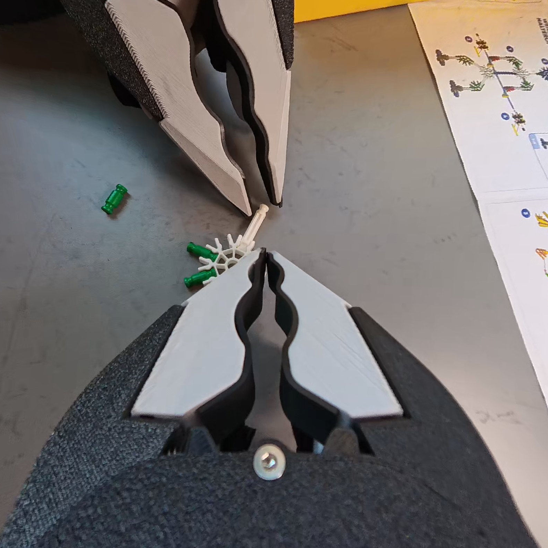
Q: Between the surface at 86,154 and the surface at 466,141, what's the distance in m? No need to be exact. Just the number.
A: 0.26
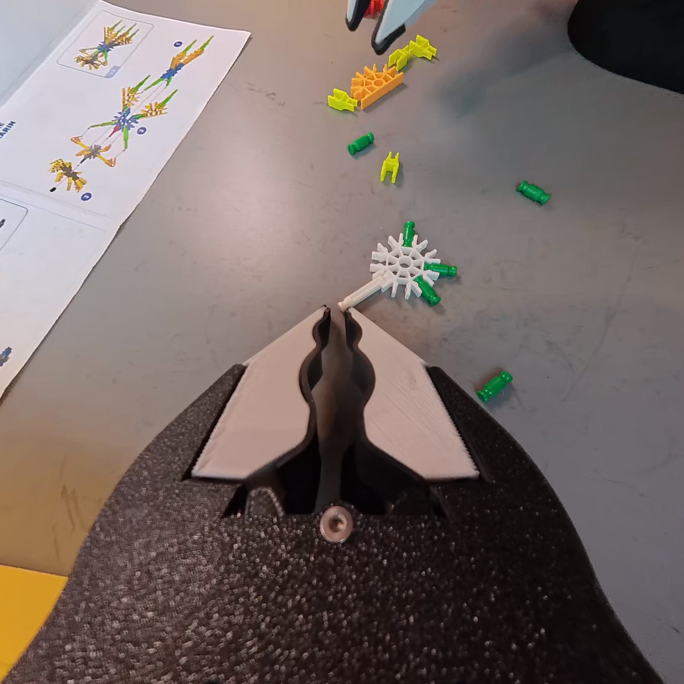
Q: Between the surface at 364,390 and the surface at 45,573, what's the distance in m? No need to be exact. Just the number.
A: 0.16
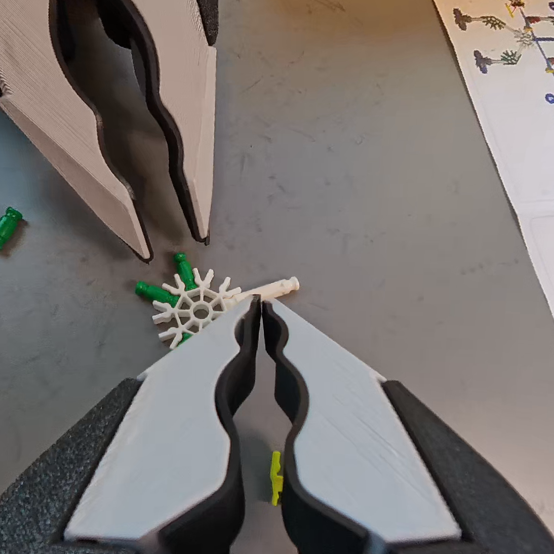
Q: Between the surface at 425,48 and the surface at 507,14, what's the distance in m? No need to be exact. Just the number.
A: 0.07
